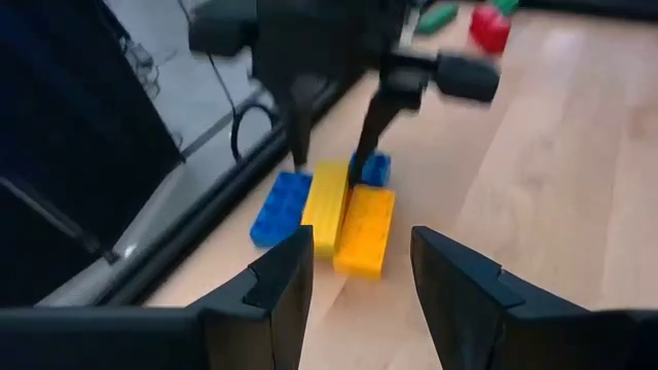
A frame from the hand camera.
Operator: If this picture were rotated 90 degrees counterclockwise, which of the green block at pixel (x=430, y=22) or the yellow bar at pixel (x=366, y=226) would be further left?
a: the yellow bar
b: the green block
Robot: b
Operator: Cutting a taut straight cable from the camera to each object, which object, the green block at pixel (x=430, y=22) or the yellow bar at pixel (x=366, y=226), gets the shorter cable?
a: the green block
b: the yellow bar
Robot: b
